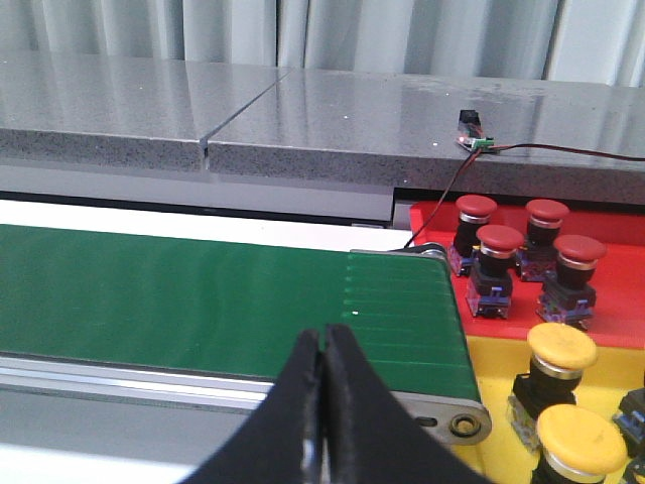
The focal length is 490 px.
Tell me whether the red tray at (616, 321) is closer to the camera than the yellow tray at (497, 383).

nope

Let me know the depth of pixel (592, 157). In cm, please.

55.7 centimeters

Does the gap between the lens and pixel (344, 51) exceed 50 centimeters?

yep

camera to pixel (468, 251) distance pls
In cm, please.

48.3 centimeters

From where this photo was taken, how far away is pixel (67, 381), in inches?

10.8 inches

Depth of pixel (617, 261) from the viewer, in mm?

535 millimeters

